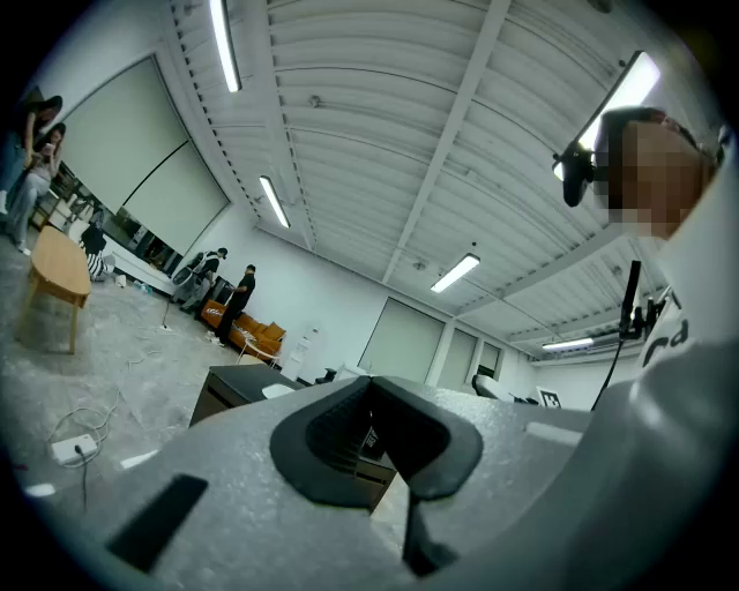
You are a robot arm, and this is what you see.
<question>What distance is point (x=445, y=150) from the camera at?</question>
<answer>Around 115 cm.</answer>
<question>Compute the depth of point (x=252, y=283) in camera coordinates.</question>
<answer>That's 291 cm.</answer>
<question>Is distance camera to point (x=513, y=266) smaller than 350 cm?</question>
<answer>Yes.</answer>
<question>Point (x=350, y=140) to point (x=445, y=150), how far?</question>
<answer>Roughly 105 cm in a straight line.</answer>
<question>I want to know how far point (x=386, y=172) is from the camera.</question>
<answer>I'd estimate 178 cm.</answer>
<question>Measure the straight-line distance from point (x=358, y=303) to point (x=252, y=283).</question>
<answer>approx 224 cm</answer>
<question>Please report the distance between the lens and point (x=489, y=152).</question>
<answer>Its depth is about 112 cm.</answer>
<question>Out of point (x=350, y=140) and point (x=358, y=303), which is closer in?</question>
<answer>Point (x=350, y=140) is closer to the camera.</answer>
